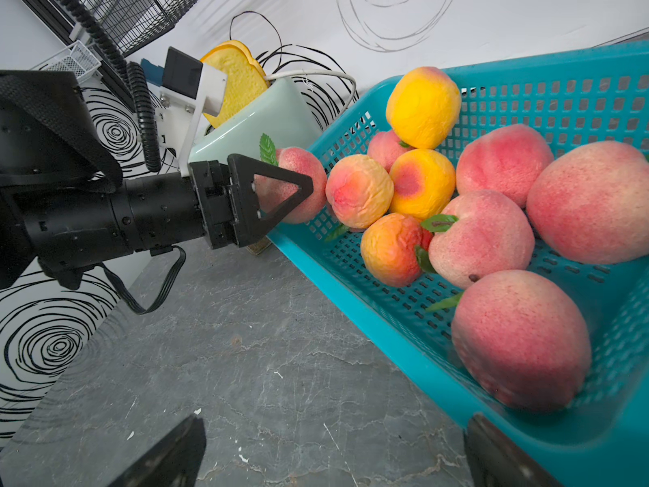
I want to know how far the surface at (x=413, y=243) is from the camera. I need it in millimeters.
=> about 245 millimeters
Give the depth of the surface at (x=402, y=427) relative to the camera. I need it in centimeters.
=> about 21.1 centimeters
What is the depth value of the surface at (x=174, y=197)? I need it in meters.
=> about 0.222 meters
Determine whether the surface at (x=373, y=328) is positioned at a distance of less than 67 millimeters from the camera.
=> no
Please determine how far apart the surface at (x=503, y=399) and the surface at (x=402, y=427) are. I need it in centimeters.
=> about 8.5 centimeters
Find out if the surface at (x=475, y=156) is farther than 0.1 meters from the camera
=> yes
